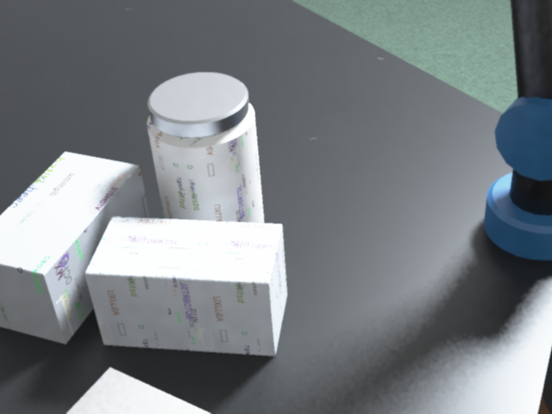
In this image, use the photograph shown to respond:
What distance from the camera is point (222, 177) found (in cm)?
62.3

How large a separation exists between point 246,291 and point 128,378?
191 mm

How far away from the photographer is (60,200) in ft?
2.069

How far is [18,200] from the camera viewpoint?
0.634 metres

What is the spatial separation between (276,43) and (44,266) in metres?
0.491

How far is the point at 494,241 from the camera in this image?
0.660 meters

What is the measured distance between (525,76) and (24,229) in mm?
378

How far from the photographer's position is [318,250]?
0.673m

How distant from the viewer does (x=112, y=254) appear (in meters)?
0.574

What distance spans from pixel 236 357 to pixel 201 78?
0.713ft

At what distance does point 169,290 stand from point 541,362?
261 millimetres

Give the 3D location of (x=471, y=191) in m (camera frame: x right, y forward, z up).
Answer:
(0.173, 0.723, 0.013)

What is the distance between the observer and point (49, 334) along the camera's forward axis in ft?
1.990

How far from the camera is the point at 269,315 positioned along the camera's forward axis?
1.836 ft

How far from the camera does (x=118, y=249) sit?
57.8cm

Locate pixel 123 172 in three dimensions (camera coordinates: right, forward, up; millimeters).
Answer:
(-121, 655, 27)

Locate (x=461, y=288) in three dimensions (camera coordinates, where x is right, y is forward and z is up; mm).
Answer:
(142, 628, -63)
